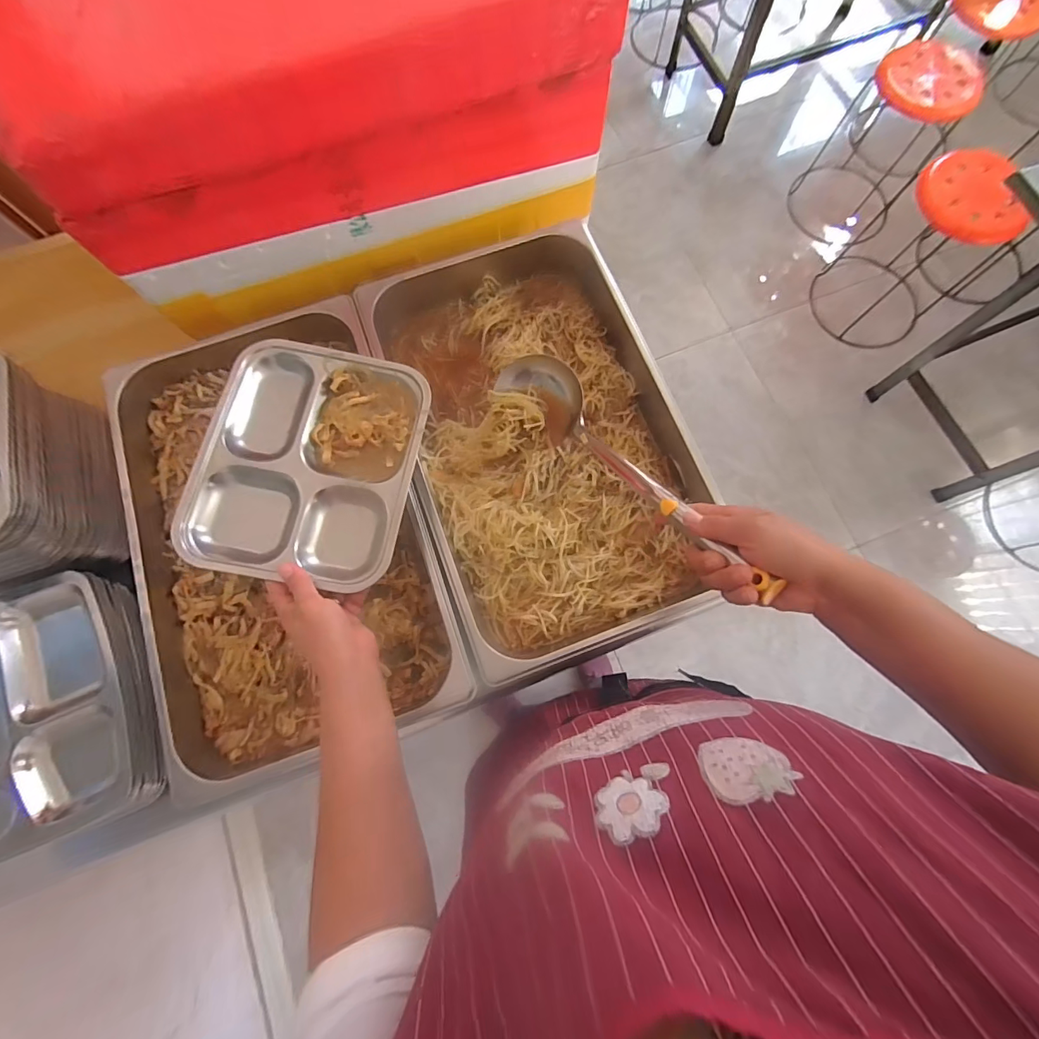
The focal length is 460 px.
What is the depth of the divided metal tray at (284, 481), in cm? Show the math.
Edges: (324, 347), (266, 580)
Physical size ≈ 24.4 cm
Size in the image = sqrt((324 - 266)^2 + (580 - 347)^2) = 240 px
Distance from the camera = focal length * physical size / size in the image = 460 * 24.4 / 240 = 46.8 cm
